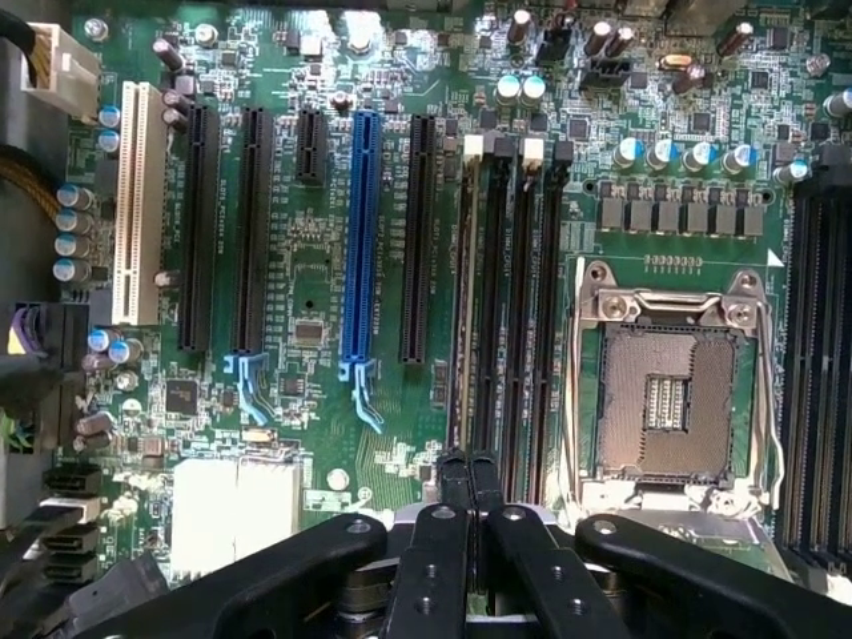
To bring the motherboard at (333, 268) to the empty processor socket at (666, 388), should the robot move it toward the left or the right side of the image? Right
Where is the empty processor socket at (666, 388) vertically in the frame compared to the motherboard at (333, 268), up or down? Down
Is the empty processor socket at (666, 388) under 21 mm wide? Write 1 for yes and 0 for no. 0
